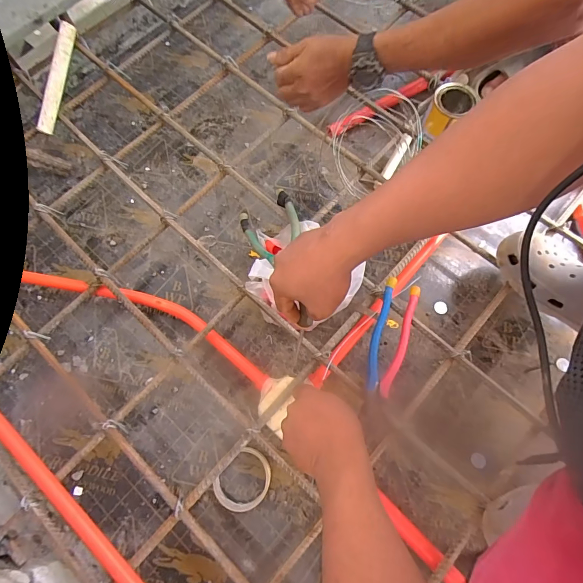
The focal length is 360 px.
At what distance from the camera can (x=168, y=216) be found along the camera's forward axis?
63.2cm

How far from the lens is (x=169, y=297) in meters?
0.671

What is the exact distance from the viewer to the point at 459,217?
0.312 m

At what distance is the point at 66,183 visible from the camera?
0.752m

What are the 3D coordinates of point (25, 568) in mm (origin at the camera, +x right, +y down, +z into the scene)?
(-366, 381, 491)

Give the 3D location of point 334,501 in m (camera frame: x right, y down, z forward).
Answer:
(0.040, 0.197, 0.335)

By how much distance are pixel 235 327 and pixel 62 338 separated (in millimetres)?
312

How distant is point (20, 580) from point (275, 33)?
3.377ft

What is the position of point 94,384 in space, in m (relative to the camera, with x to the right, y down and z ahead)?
(-0.340, 0.160, 0.615)

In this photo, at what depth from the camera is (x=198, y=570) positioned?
0.530 meters

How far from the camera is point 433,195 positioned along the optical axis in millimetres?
309

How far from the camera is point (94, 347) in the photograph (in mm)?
635

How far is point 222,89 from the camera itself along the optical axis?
32.16 inches

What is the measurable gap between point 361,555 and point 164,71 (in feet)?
3.238

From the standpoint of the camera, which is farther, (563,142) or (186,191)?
(186,191)

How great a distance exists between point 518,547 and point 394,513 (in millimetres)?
361

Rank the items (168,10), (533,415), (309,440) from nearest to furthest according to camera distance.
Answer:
1. (309,440)
2. (533,415)
3. (168,10)

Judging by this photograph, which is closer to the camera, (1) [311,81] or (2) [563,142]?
(2) [563,142]

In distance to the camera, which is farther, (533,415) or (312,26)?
(312,26)

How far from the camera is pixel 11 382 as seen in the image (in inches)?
24.44

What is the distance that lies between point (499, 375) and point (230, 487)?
19.04 inches

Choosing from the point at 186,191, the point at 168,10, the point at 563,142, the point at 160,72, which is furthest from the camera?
the point at 168,10

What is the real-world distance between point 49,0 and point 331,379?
0.883m
